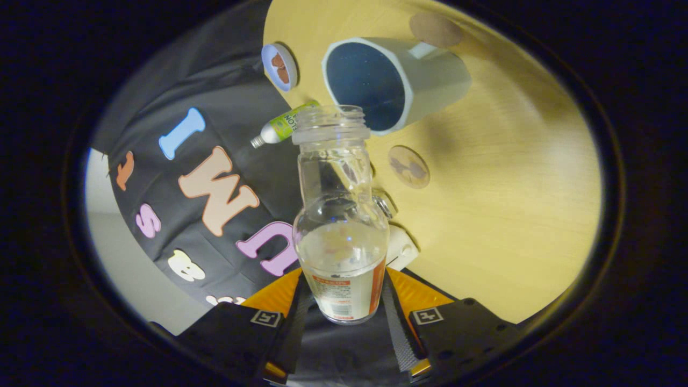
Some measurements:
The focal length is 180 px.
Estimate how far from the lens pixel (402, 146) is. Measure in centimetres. 23.9 centimetres
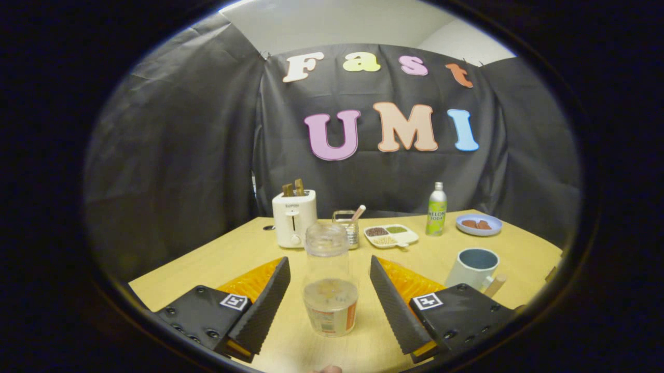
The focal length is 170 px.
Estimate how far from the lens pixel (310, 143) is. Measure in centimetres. 83.1 centimetres
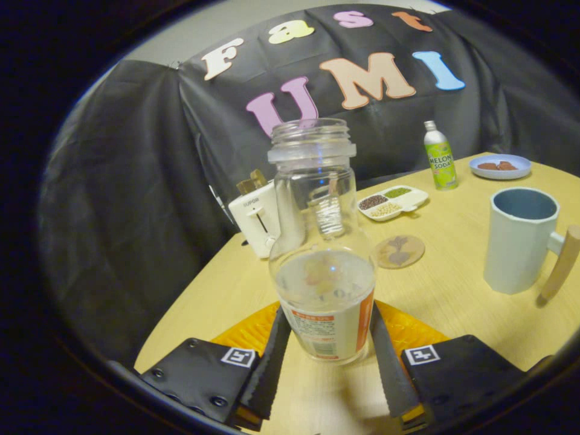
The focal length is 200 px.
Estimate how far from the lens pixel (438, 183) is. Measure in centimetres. 35.7 centimetres
